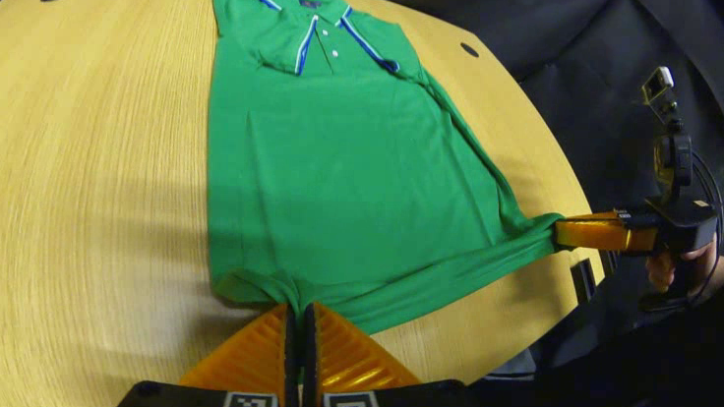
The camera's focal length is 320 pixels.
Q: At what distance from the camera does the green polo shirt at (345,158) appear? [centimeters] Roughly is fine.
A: Around 27 cm
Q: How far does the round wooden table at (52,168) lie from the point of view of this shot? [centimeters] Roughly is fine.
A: Around 14 cm
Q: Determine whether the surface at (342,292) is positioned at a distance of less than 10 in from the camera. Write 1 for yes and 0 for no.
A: 1
